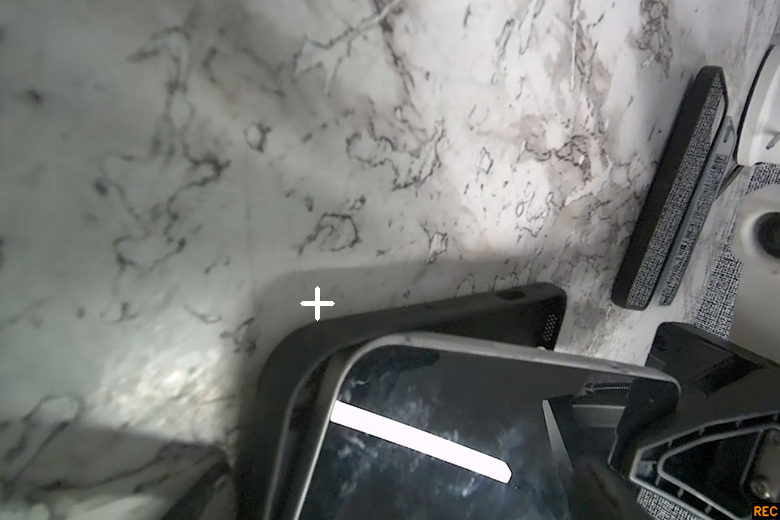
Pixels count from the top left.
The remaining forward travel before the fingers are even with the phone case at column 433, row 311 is 3.7 centimeters.
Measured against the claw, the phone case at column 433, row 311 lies right.
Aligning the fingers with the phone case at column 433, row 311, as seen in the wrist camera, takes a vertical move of 1.7 centimeters up.
